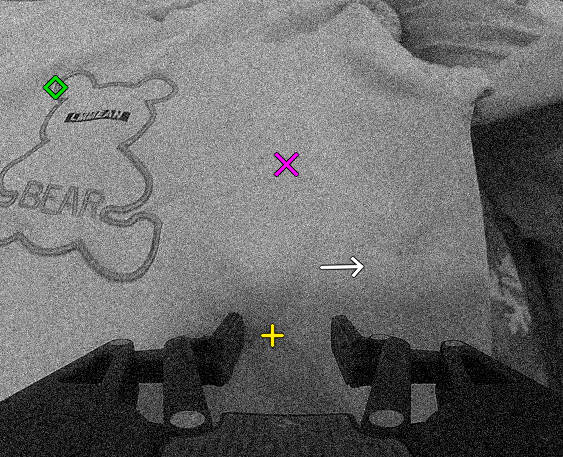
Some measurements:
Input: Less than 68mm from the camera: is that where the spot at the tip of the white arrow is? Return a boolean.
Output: false
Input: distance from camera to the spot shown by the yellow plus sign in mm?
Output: The depth is 150mm.
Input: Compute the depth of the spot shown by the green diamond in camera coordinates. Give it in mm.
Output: Looks like 215mm.
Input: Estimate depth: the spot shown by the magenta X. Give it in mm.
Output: Roughly 203mm from the viewpoint.
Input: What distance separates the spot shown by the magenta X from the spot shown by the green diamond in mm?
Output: They're about 205mm apart.
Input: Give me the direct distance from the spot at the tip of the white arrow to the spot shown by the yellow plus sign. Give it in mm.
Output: Roughly 55mm.
